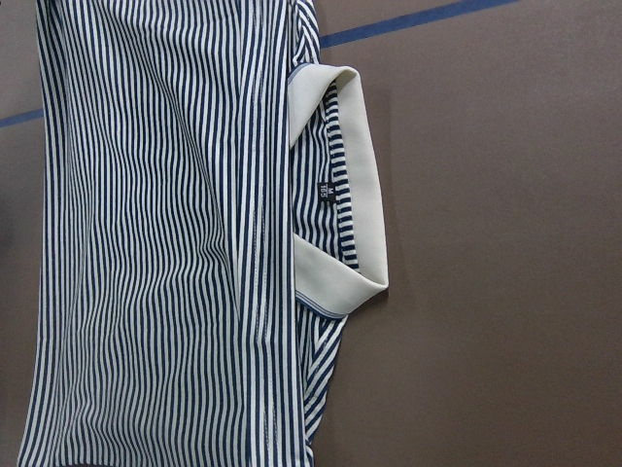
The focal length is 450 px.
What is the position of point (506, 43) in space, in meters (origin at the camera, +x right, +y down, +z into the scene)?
(0.126, -0.122, 0.290)

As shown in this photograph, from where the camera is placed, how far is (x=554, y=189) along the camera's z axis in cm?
27.0

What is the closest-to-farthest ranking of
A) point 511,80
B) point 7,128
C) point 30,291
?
point 511,80 → point 30,291 → point 7,128

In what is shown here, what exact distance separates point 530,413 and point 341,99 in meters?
0.236

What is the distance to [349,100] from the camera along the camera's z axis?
322 mm

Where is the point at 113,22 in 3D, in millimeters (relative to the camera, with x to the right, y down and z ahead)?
(-176, -185, 398)

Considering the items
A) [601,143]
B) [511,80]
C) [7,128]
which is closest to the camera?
[601,143]

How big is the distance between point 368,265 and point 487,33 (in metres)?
0.172

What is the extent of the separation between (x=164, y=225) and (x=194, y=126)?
84 millimetres

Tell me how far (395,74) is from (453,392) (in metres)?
0.217

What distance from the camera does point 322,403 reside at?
0.307 m

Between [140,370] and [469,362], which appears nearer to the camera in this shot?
[469,362]

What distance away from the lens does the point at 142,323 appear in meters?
0.365

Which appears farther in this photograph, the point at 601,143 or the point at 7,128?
the point at 7,128

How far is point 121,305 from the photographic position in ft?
1.238

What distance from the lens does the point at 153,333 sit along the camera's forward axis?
361 mm

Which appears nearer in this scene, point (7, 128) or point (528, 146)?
point (528, 146)

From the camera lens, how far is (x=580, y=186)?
265 mm

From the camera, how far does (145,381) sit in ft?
1.180

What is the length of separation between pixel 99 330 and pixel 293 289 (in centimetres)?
19.6

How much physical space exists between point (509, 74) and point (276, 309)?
0.699 feet

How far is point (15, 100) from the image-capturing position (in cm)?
48.6

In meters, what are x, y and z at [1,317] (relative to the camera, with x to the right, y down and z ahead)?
(-0.316, 0.087, 0.455)
